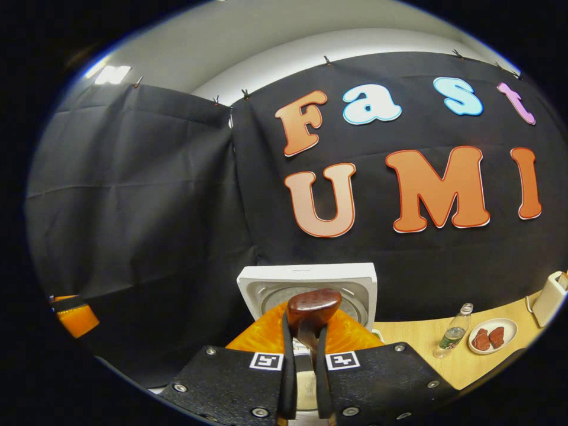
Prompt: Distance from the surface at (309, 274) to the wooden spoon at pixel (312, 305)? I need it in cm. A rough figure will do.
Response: Roughly 17 cm.

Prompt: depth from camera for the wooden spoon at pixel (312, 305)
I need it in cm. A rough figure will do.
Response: Roughly 10 cm.

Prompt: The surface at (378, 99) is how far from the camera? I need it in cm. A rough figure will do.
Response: Roughly 56 cm.

